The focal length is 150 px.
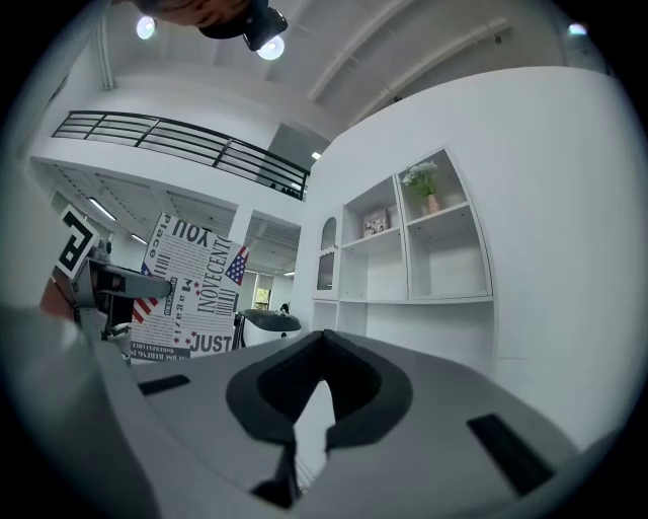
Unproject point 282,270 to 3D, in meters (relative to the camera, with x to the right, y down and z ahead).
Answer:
(-1.576, 0.487, 5.715)

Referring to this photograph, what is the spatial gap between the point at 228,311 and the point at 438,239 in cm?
87.3

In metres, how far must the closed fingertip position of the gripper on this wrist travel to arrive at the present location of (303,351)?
0.02

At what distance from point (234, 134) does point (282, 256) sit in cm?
308.9

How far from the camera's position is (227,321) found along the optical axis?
0.24 meters

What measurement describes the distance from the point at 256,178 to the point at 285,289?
17.629 ft

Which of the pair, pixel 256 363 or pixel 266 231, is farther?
pixel 266 231

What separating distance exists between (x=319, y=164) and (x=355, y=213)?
5.908ft

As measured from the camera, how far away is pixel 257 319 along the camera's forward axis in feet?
3.88

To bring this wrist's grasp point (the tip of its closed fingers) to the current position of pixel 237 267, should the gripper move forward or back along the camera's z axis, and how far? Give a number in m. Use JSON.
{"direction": "forward", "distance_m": 0.159}

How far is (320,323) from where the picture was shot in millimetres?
1019

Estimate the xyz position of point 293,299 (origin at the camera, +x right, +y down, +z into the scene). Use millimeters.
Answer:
(-396, 538, 1889)

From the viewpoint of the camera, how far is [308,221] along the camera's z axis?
6.739 ft

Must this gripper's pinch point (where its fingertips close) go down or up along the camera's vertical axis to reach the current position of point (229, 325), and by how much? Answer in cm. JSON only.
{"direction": "down", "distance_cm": 7.1}

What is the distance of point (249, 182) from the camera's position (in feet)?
6.32

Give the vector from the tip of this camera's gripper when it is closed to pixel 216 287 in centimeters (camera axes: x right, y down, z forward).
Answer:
(-18.0, -0.1, 12.3)

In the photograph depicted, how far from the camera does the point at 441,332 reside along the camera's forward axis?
1.792 feet

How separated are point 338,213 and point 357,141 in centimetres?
114.3

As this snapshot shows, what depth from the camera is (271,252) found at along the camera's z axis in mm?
3860

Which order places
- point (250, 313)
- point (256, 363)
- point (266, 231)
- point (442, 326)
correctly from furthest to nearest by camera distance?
1. point (266, 231)
2. point (250, 313)
3. point (442, 326)
4. point (256, 363)

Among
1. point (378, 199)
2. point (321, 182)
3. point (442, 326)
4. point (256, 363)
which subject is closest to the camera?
point (256, 363)

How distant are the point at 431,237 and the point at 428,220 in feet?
0.58

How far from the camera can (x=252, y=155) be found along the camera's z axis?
87.28 inches

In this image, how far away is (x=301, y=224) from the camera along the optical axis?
7.438 feet

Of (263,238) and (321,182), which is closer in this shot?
(321,182)

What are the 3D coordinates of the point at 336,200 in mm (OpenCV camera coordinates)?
(131, -600, 1541)

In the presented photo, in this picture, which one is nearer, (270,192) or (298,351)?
(298,351)
